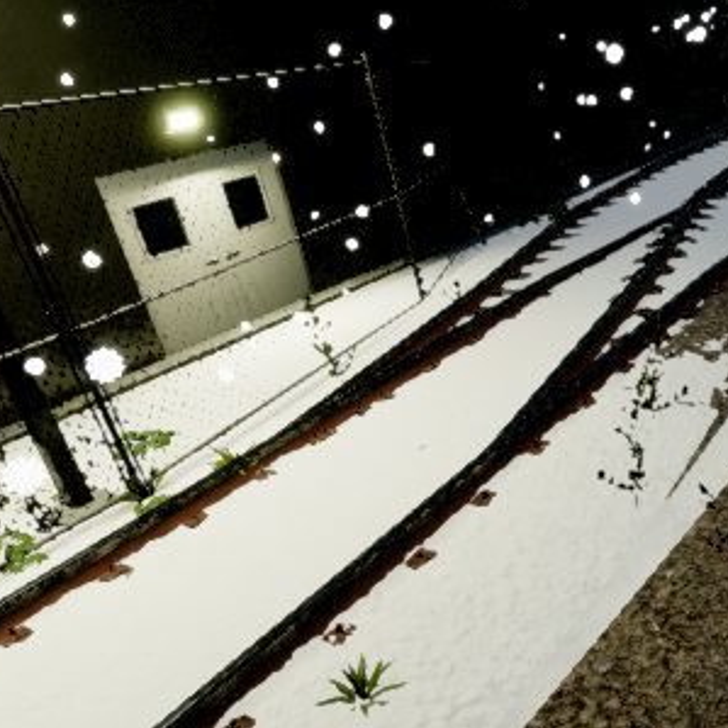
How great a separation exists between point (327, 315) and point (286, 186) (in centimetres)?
238

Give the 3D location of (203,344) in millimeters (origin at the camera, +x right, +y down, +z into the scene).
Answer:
(-2306, -188, 12279)

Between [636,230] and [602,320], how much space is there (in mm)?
4274

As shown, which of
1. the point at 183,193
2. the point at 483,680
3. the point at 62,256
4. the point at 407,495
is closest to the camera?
the point at 483,680

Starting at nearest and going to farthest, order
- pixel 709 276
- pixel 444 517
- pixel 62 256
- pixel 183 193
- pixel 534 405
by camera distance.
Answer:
pixel 444 517 → pixel 534 405 → pixel 709 276 → pixel 62 256 → pixel 183 193

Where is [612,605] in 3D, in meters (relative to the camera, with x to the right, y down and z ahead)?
(1.29, 1.25, 3.77)

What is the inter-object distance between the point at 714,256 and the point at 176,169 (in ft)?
24.9

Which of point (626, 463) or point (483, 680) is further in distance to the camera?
point (626, 463)

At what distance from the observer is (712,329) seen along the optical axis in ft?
22.8

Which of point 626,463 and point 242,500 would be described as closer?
point 626,463

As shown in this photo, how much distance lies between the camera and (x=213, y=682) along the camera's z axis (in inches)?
139

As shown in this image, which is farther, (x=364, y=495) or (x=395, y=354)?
(x=395, y=354)

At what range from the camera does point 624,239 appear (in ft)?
34.9

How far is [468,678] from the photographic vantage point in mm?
3406

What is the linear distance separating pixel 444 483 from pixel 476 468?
388mm

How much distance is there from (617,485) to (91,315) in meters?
8.59

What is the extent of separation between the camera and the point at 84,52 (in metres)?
11.3

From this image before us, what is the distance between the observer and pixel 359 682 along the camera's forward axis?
11.3ft

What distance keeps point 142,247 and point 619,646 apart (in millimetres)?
9857

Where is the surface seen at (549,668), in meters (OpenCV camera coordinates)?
(0.88, 1.45, 3.45)

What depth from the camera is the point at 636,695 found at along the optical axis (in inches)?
119

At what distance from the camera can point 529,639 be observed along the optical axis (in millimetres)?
3582

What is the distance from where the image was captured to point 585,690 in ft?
10.5
